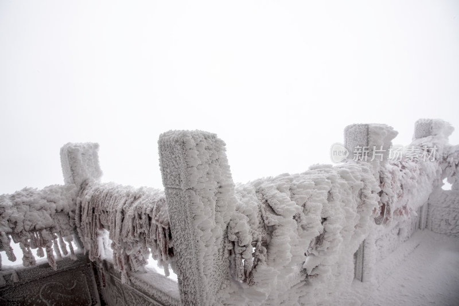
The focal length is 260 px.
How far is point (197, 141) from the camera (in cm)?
122.6
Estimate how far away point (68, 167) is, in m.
2.222
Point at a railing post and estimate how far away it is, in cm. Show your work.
Position in the image: (375, 155)
Edges: (362, 281), (370, 124)
Size in pixels = sqrt((370 - 362)**2 + (281 - 124)**2) = 157 px
Real size ~ 125.0 cm
Depth = focal length * real size / size in pixels = 260 * 125.0 / 157 = 207.0 cm
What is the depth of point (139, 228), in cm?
152.9
